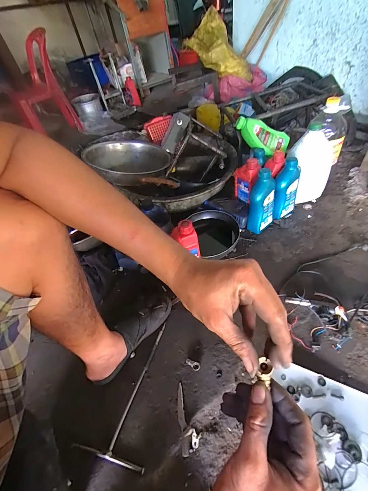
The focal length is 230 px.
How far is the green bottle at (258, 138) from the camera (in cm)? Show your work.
Edges: (235, 123), (286, 150)
Real span ≈ 23.7 cm
Span in pixels = sqrt((286 - 235)^2 + (150 - 123)^2) = 58 px
Distance from the camera = focal length * real span / span in pixels = 230 * 23.7 / 58 = 94.0 cm
